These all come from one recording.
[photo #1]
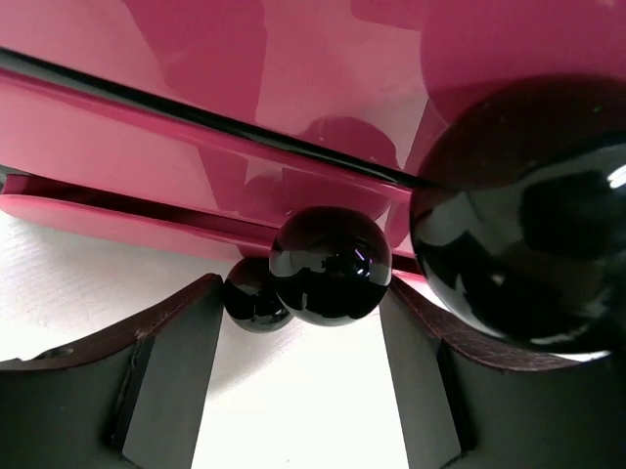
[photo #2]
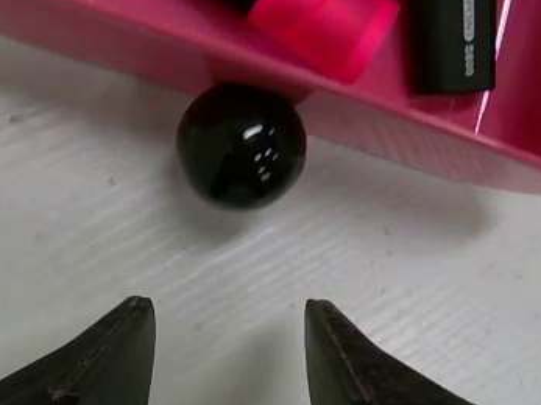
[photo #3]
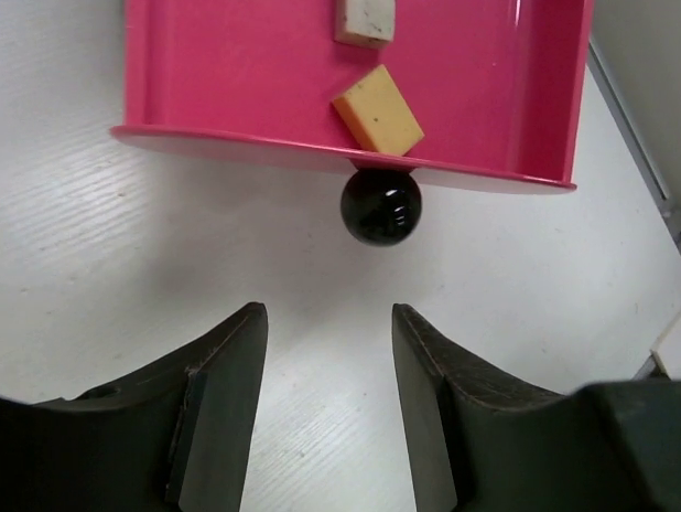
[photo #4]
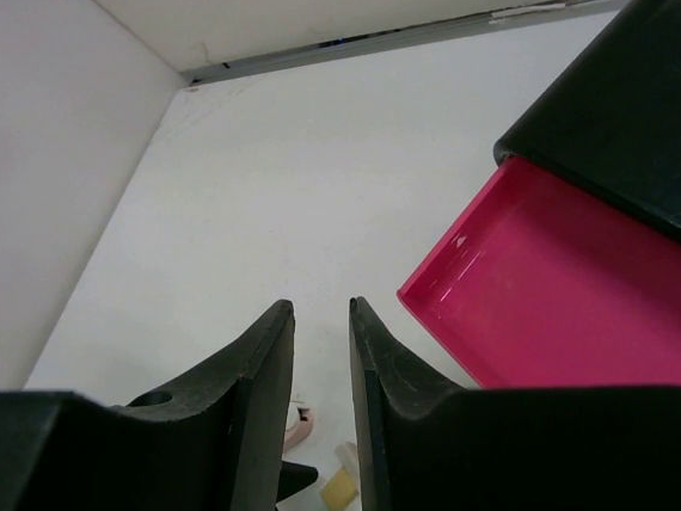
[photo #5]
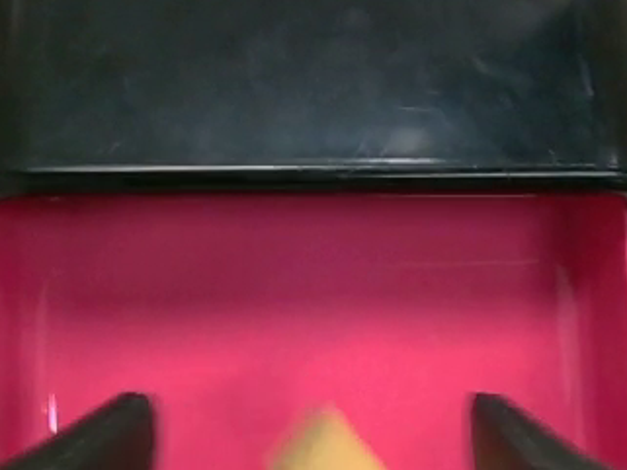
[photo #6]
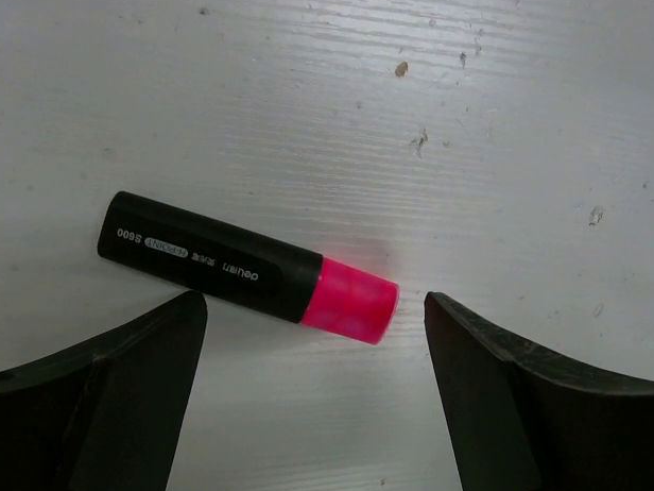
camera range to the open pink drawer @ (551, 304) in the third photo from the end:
10 in.
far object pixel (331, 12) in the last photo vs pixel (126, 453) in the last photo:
Pixel (331, 12) in the last photo.
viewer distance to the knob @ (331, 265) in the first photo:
3 in.
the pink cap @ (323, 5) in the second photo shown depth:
6 in.
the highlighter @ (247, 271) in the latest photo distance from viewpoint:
6 in.
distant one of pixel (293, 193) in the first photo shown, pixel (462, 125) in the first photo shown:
Pixel (293, 193) in the first photo shown.
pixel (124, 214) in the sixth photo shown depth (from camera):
5 in.
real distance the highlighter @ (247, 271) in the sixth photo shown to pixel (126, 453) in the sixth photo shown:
3 in.
